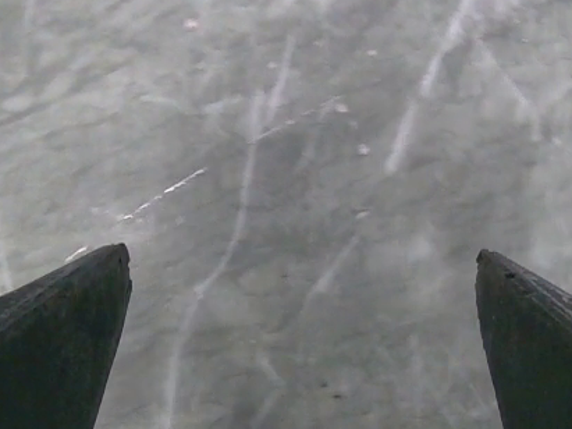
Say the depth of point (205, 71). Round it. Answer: About 20 centimetres.
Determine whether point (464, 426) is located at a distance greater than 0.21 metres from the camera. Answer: No
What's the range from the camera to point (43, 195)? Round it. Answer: It's about 19 centimetres away.
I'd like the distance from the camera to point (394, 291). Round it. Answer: The depth is 18 centimetres.
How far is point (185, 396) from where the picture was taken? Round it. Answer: It's about 18 centimetres away.
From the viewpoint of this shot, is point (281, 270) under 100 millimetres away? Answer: No
